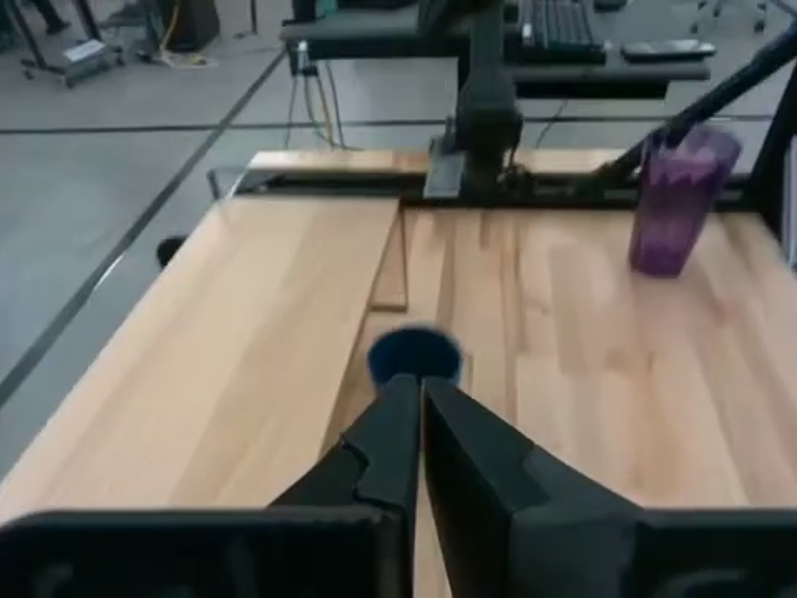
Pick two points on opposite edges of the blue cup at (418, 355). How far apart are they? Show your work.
Physical size ≈ 7.5 cm
Edges: (368, 362), (460, 350)
Size in the image = sqrt((460 - 368)^2 + (362 - 350)^2) = 93 px
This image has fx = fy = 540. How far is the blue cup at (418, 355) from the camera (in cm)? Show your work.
Distance from the camera = focal length * physical size / size in the image = 540 * 7.5 / 93 = 43.5 cm
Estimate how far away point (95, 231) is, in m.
2.351
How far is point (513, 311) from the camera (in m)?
0.606
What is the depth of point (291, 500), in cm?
6.0
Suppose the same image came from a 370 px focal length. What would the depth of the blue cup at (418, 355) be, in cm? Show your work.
Distance from the camera = focal length * physical size / size in the image = 370 * 7.5 / 93 = 29.8 cm
